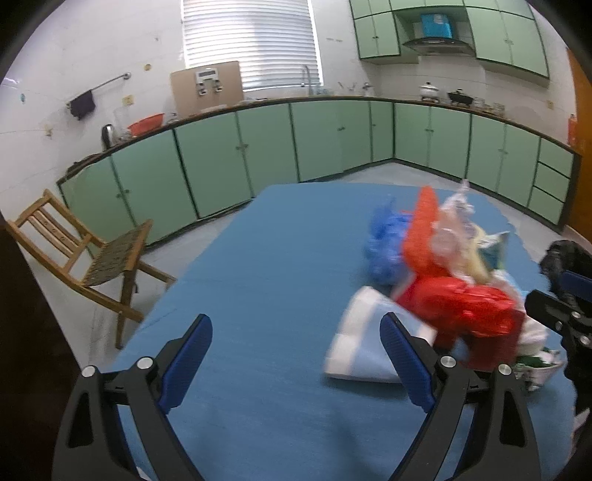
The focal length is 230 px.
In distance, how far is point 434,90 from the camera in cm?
162.9

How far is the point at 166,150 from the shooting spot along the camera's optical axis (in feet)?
3.828

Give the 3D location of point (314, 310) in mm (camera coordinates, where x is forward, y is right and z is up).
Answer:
(239, 20, -63)

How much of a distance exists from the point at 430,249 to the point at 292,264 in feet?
0.593

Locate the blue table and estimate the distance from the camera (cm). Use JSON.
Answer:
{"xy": [281, 259], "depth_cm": 31.8}

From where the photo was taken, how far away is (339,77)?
202.4 centimetres

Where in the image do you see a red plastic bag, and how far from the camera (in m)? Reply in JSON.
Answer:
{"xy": [463, 307], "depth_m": 0.125}

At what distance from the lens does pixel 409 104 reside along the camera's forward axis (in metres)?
1.809

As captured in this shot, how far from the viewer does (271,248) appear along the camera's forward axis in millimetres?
342

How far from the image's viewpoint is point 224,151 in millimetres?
1405

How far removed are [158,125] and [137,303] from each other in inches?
42.81

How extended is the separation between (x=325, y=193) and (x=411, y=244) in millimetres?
331

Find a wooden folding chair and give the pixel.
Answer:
(85, 259)

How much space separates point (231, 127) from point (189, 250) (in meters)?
0.876

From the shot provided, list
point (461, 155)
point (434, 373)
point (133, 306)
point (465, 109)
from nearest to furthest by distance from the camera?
point (434, 373) < point (133, 306) < point (465, 109) < point (461, 155)

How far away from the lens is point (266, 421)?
0.474 feet

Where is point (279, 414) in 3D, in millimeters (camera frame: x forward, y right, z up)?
(149, -13, -132)

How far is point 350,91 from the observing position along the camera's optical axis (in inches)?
85.33

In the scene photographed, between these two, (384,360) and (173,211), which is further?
(173,211)

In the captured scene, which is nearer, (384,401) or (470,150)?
(384,401)
